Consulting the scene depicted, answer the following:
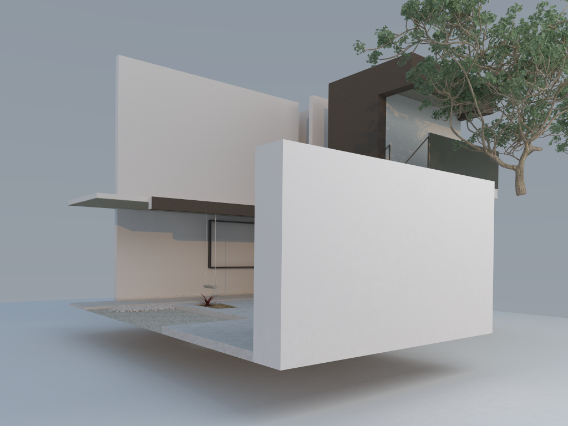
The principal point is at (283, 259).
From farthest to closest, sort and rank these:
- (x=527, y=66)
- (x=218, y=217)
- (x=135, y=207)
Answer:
1. (x=218, y=217)
2. (x=135, y=207)
3. (x=527, y=66)

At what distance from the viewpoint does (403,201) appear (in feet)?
20.4

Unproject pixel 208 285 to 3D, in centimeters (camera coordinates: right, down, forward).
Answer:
(-175, 62, 1141)

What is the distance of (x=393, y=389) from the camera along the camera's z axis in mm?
6682

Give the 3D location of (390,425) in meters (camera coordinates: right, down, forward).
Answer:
(1.15, 1.79, 5.26)

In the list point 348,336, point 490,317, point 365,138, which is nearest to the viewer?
point 348,336

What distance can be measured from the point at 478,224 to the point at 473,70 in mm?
2934

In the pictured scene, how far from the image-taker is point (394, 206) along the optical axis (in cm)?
610

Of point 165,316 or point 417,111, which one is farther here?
point 417,111

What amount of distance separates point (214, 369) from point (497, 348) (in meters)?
5.78

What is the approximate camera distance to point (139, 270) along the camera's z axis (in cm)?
1193

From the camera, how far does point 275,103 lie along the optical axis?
14.5 m

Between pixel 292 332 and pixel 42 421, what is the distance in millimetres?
2851

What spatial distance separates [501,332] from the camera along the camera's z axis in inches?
467

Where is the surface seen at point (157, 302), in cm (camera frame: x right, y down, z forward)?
(-291, 99, 1123)

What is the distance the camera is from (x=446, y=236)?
22.4ft

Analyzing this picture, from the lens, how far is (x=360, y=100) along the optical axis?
12.4 meters

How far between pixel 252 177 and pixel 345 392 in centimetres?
872

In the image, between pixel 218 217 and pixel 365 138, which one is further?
pixel 218 217

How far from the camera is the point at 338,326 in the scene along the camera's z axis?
5512mm

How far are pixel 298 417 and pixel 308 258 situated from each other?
1807 millimetres

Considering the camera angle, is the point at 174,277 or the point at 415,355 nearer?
the point at 415,355

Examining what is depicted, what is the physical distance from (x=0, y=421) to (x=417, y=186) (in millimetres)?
5603
